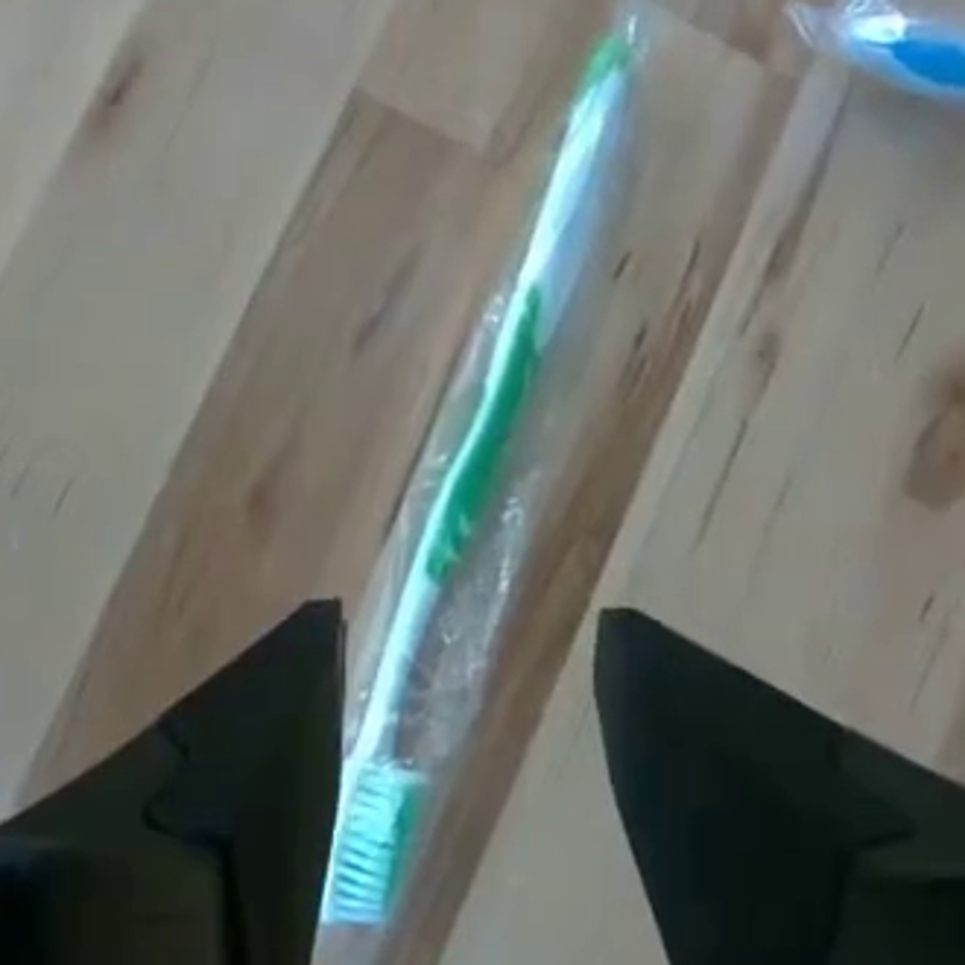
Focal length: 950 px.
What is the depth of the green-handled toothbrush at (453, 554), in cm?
19.5
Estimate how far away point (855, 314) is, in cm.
20.8
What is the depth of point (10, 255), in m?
0.18
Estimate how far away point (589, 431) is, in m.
0.20
